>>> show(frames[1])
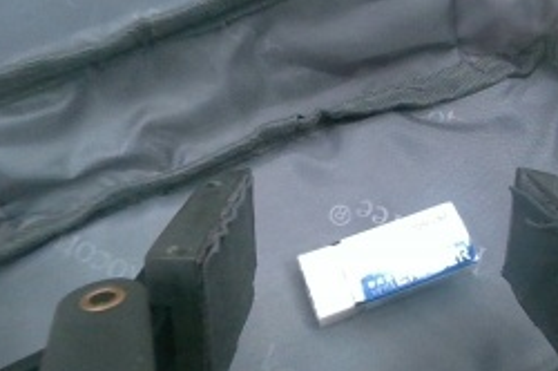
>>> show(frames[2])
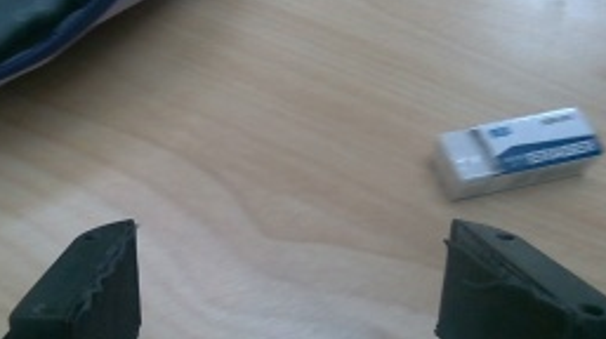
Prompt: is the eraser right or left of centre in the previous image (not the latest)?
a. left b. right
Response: b

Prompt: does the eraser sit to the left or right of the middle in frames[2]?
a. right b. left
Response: a

